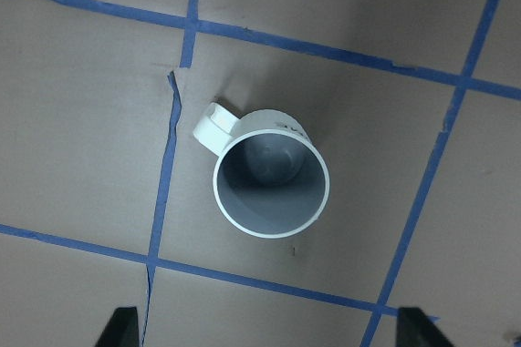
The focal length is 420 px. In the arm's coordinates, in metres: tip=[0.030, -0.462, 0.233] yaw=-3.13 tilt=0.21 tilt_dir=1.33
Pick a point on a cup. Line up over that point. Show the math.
Cup: at (270, 175)
Where the gripper would land: (258, 147)
Error right in the picture ≈ 0.012 m
Error up in the picture ≈ -0.027 m
Picture right, in the arm's axes = (cos(yaw), sin(yaw)) = (cos(-3.13), sin(-3.13)) = (-1.000, -0.012)
Picture up, in the arm's axes = (-sin(yaw), cos(yaw)) = (0.012, -1.000)
Move = error right × picture right + error up × picture up = 0.012 × (-1.000, -0.012) + (-0.027) × (0.012, -1.000) = (-0.012, 0.027) m
New position = tip + move = (0.030, -0.462) + (-0.012, 0.027) = (0.018, -0.435) m
Length of the move = √((-0.012)² + 0.027²) = 0.030 m
Lined up to begin with (within 0.02 m)? 0.030 ≥ 0.02, so no
